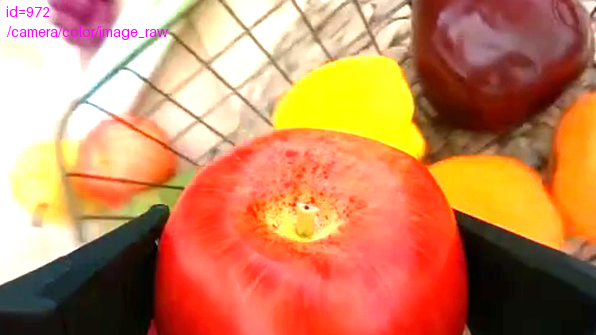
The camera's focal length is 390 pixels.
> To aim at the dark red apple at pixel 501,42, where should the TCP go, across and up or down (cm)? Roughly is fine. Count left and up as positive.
(-9, 4)
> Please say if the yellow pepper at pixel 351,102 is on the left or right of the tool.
right
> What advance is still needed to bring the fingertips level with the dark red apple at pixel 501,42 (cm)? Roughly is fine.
9
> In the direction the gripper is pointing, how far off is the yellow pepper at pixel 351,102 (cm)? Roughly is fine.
10
